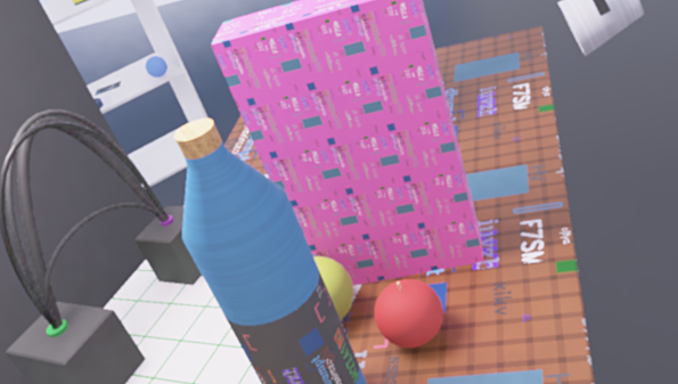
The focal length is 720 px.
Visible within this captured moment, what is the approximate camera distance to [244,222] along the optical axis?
1.727 feet

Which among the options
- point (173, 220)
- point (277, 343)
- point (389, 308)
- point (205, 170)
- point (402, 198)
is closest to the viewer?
point (205, 170)

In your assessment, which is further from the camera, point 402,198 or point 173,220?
point 173,220

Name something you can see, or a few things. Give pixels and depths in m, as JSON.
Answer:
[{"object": "bottle", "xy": [270, 289], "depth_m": 0.551}, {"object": "box", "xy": [357, 127], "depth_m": 0.703}, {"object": "cup", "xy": [605, 24], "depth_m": 0.816}]

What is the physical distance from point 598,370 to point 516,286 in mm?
967

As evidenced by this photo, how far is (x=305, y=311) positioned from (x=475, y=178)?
0.417 m

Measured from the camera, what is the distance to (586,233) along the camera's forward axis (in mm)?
1954

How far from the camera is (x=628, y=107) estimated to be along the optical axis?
240.0 cm

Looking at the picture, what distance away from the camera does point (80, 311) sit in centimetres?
79.6

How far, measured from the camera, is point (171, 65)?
2.350 m

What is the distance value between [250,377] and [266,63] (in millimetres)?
323

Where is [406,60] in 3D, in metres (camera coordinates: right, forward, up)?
(0.061, 0.660, 0.120)

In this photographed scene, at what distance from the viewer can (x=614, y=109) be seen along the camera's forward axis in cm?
241.4

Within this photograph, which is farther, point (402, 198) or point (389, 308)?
point (402, 198)

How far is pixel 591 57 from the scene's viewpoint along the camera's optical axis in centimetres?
276.4

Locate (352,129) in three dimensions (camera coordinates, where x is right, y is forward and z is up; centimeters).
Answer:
(1.3, 70.4, 6.1)

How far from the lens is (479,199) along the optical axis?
2.893ft

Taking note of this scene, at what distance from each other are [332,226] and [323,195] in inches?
1.60
